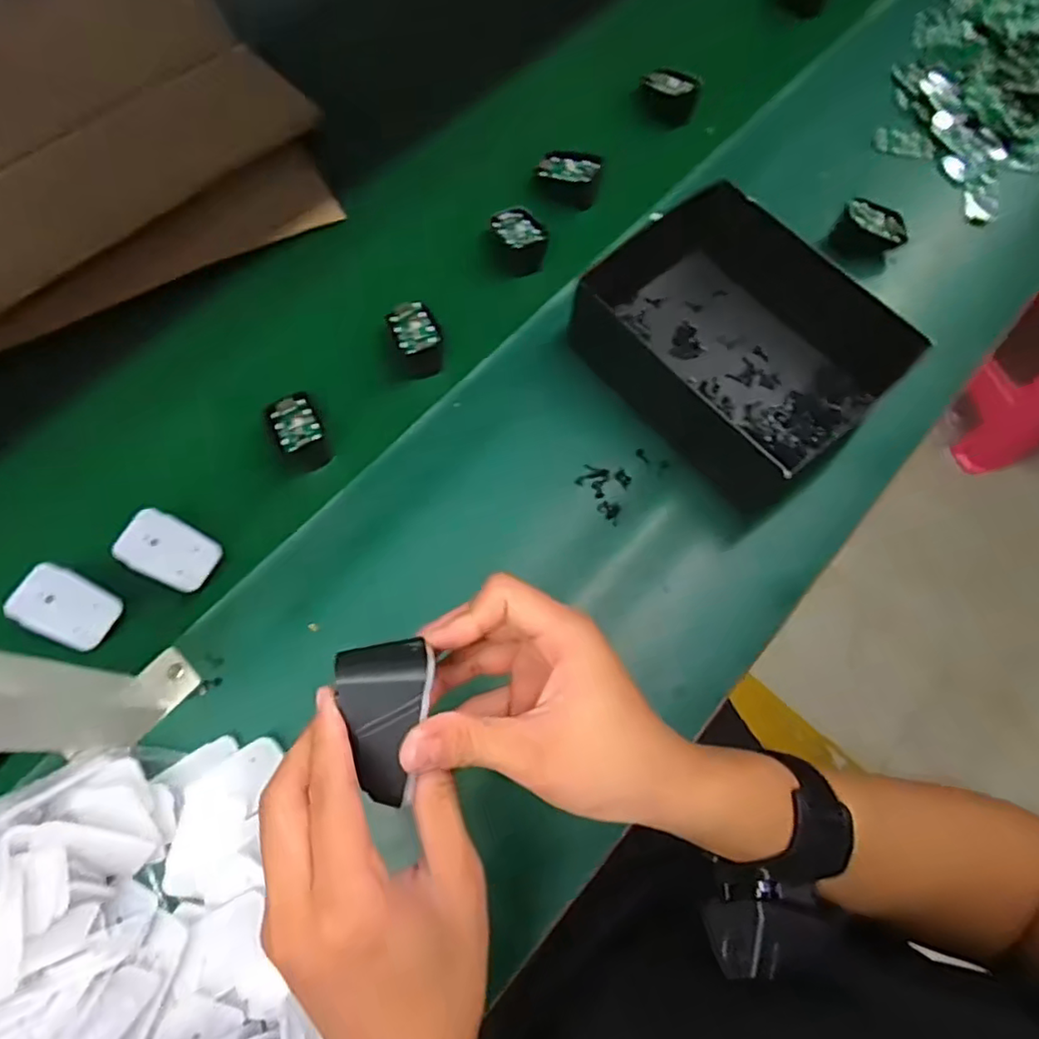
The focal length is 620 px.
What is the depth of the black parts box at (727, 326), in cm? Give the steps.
Edge pixels: (632, 235), (848, 439)
Physical span: about 26.4 cm
Span in pixels = sqrt((848 - 632)^2 + (439 - 235)^2) = 297 px
Depth = focal length * physical span / span in pixels = 620 * 26.4 / 297 = 55.1 cm
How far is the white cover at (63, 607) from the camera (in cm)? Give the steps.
Edge pixels: (19, 583), (108, 635)
Physical span: about 7.8 cm
Span in pixels = sqrt((108 - 19)^2 + (635 - 583)^2) = 103 px
Depth = focal length * physical span / span in pixels = 620 * 7.8 / 103 = 47.0 cm
